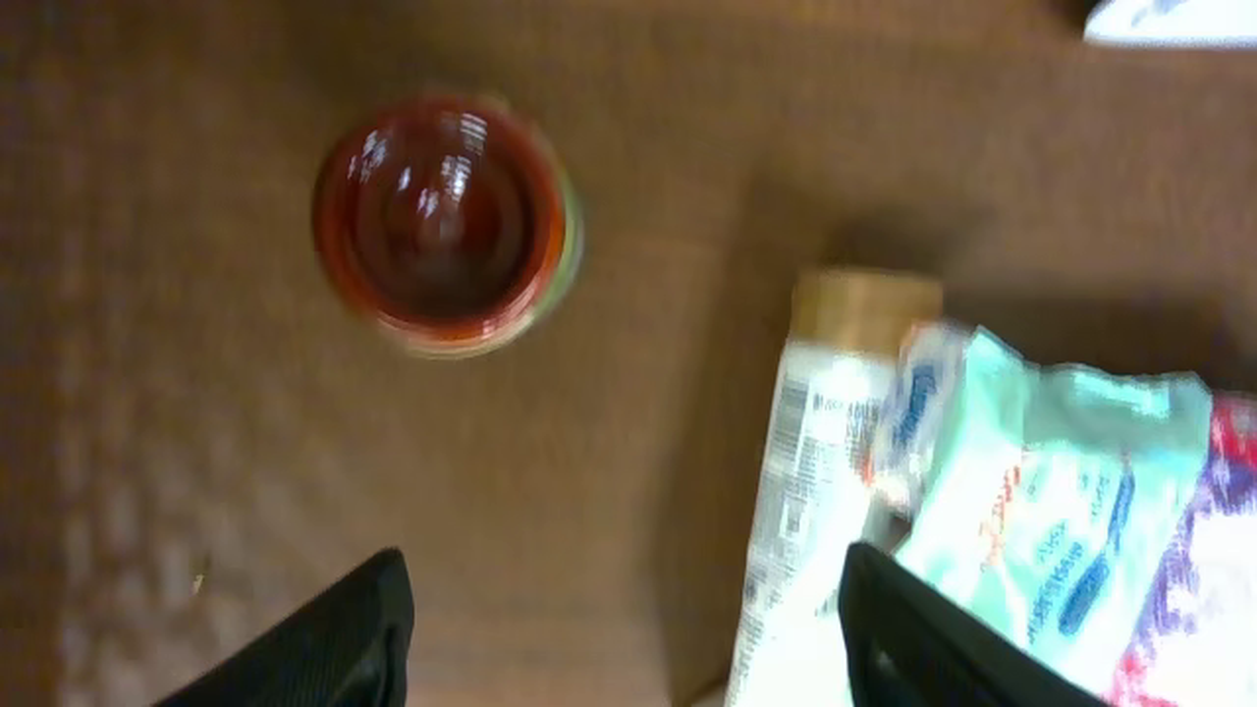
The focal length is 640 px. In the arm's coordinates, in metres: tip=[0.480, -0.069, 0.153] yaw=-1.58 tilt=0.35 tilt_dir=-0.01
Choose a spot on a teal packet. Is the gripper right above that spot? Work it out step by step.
Teal packet: pixel (1071, 450)
Going straight down, the gripper lands at: (627, 396)
Offset right in the image ≈ 0.121 m
Offset up in the image ≈ 0.001 m
Image right, in the arm's axes = (cos(yaw), sin(yaw)) = (cos(-1.58), sin(-1.58)) = (-0.009, -1.000)
Image up, in the arm's axes = (-sin(yaw), cos(yaw)) = (1.000, -0.009)
Move = offset right * image right + offset up * image up = 0.121 * (-0.009, -1.000) + 0.001 * (1.000, -0.009) = (0.000, -0.121) m
New position = tip + move = (0.480, -0.069) + (0.000, -0.121) = (0.480, -0.190) m
Length of the move = sqrt(0.000^2 + (-0.121)^2) = 0.121 m
Lined up (within 0.02 m)? 0.121 >= 0.02, so no
